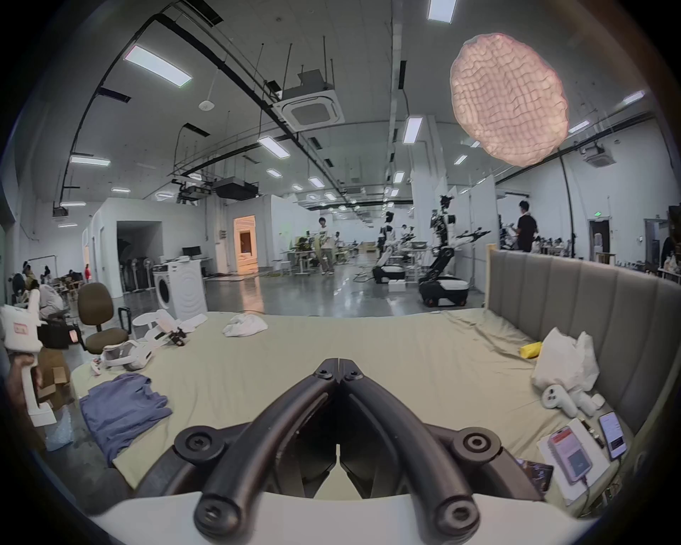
- How far into the scene is point x=494, y=229, counting from the camera, in meters?
- 2.15 m
- In terms of distance from the camera, does point x=449, y=230 exceed point x=256, y=129?
- No
- Tell me the distance between the camera and point x=211, y=219. Report lengths in meters.
- 6.75 m
- Which is farther out, point x=402, y=274 or point x=347, y=184?
- Point x=347, y=184
- Calculate the distance from point x=449, y=230 to point x=494, y=229. Report lengths in meters.
- 0.69 m
